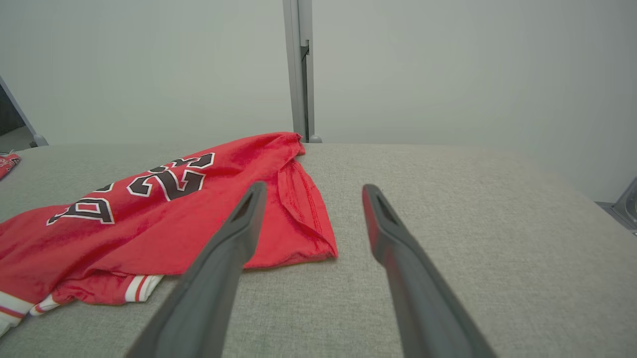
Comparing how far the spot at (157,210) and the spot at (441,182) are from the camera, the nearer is the spot at (157,210).
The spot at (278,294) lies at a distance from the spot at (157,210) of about 15.1 centimetres.
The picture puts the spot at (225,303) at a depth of 6.5 centimetres.
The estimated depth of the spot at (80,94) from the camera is 73.1 centimetres.
